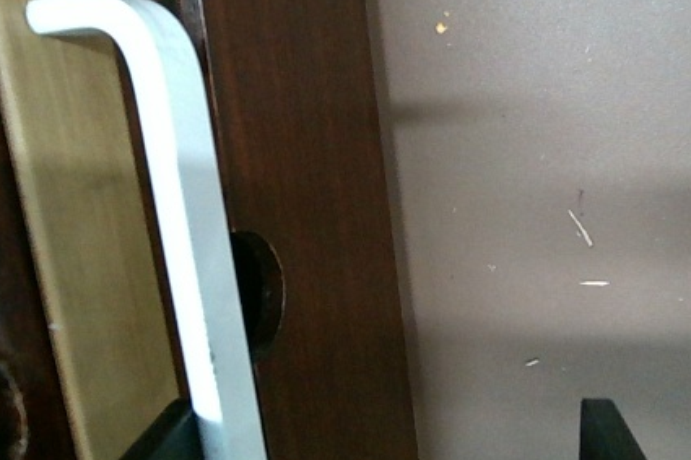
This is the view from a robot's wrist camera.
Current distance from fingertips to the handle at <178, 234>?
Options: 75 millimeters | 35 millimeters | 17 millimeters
75 millimeters

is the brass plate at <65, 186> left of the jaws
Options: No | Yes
Yes

